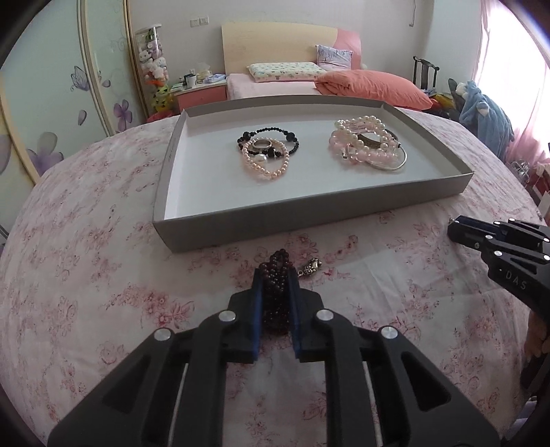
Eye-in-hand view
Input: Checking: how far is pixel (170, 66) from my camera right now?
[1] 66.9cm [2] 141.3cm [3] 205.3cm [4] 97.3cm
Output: [2] 141.3cm
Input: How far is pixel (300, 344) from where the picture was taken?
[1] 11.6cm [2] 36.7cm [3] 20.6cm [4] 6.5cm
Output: [4] 6.5cm
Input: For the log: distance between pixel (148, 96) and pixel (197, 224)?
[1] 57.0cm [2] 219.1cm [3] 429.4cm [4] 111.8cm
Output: [2] 219.1cm
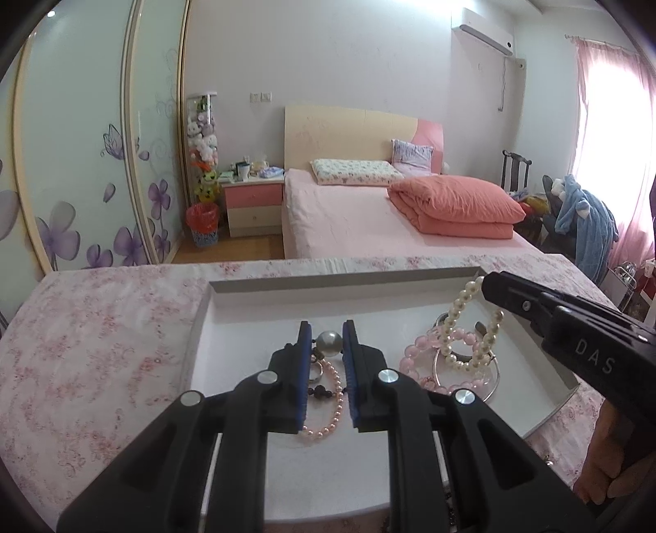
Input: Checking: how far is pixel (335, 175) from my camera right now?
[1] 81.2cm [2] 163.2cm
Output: [2] 163.2cm
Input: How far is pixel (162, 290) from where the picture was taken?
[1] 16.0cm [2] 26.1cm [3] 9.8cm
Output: [2] 26.1cm
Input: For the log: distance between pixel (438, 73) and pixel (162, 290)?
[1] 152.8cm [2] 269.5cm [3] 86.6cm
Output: [2] 269.5cm
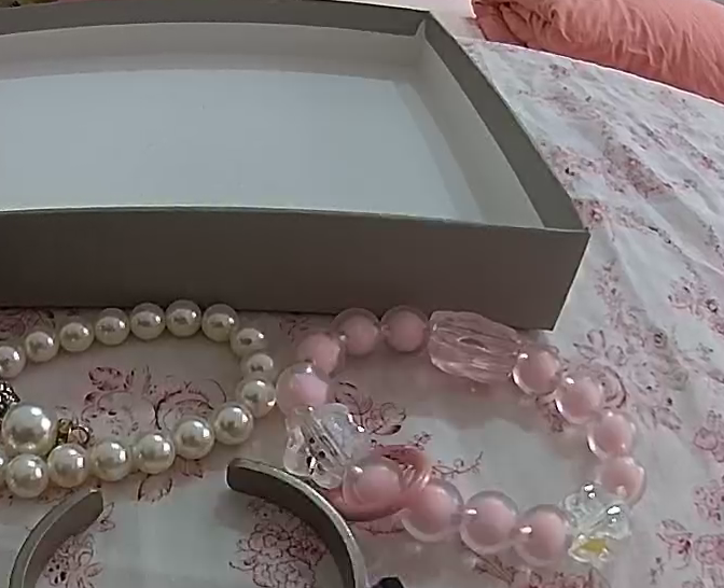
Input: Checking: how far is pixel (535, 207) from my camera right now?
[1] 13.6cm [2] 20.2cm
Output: [2] 20.2cm
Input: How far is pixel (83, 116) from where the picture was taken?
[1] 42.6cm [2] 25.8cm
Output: [2] 25.8cm
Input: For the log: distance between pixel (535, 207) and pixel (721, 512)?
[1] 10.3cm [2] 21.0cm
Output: [1] 10.3cm
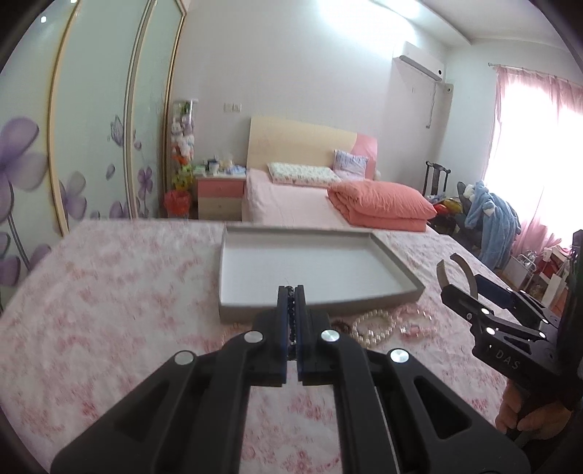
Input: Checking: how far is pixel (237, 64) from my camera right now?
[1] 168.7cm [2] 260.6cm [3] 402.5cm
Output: [1] 168.7cm
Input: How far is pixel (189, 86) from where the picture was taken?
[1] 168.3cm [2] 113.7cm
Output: [1] 168.3cm
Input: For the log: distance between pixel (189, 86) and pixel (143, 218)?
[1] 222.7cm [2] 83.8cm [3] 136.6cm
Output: [3] 136.6cm
